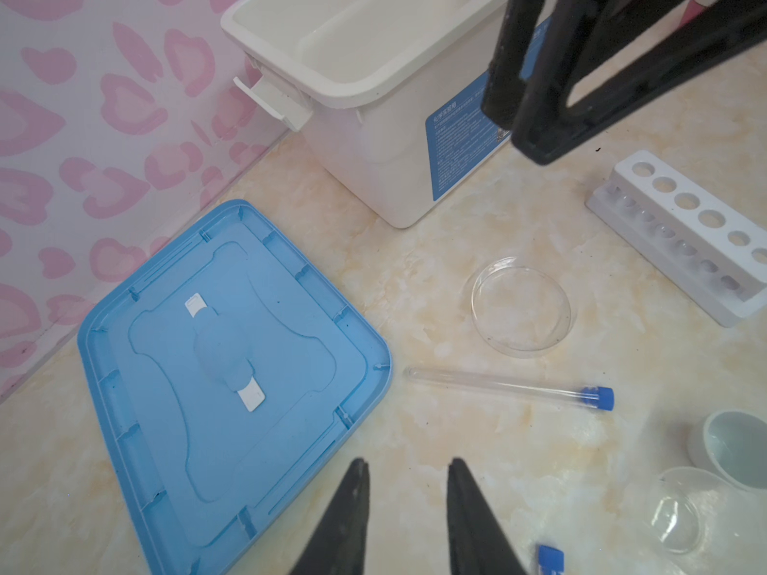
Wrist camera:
Tapping the cup on its right edge sends it which way, away from the centre or toward the centre of the image?
Toward the centre
Starting from the middle of the photo, should the arm slide right or left to touch the rack at pixel [697, 222]?
Right
From the wrist camera's view, if the gripper slides right, is it moving toward or away from the cup?
Toward
